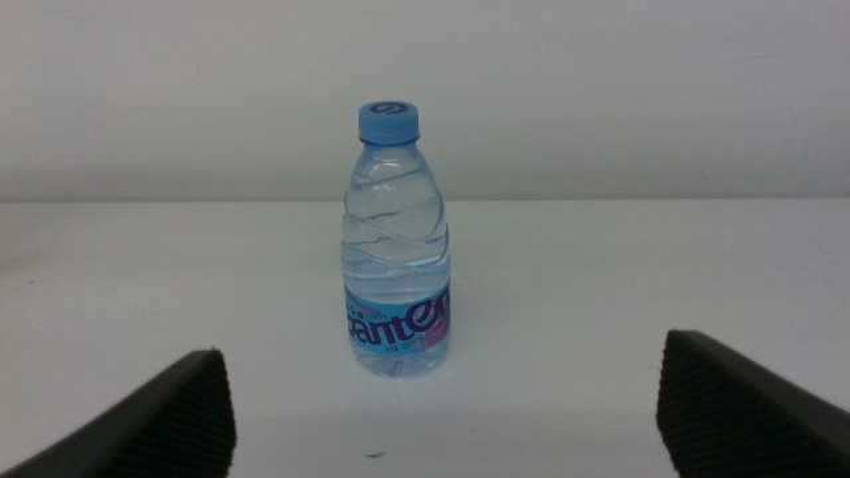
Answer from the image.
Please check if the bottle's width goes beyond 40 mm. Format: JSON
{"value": true}
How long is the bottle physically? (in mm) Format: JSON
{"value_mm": 161}
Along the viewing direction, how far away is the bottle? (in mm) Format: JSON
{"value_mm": 318}
